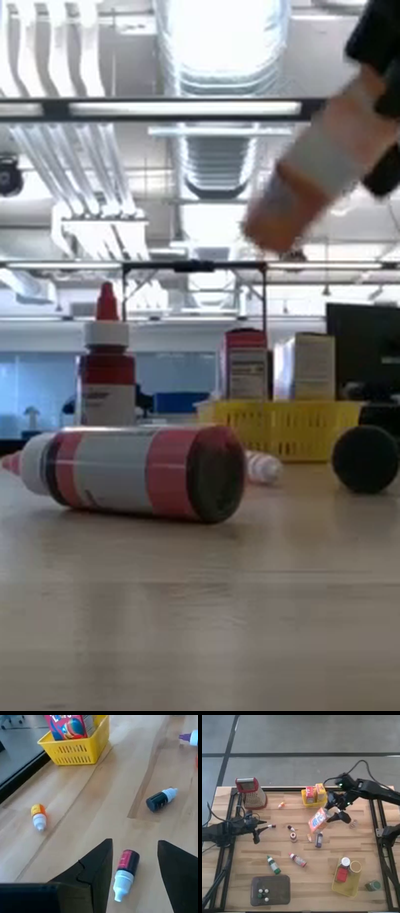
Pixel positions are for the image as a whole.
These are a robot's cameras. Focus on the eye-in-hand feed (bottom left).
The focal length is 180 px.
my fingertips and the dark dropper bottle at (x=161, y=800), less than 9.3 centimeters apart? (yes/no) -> no
